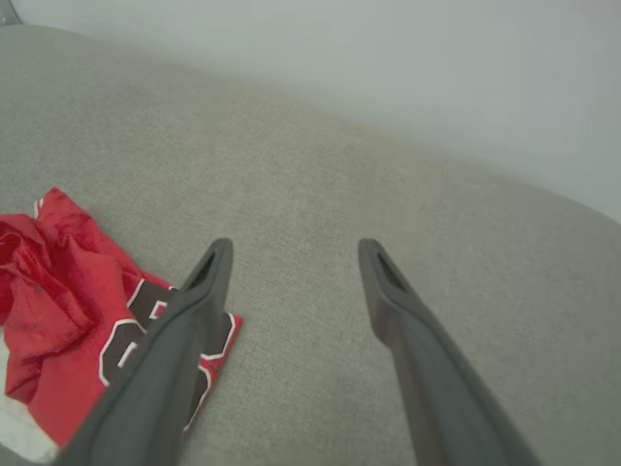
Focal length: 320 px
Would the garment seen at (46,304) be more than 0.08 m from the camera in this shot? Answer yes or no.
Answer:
yes
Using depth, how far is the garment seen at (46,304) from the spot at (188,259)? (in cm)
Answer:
10.8 cm or so.
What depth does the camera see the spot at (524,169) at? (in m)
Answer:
Somewhere near 0.564 m.
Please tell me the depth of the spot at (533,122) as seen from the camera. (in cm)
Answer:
Around 50.4 cm.
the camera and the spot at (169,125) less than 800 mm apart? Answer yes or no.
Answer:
yes
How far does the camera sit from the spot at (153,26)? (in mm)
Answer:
Maybe 628 mm.
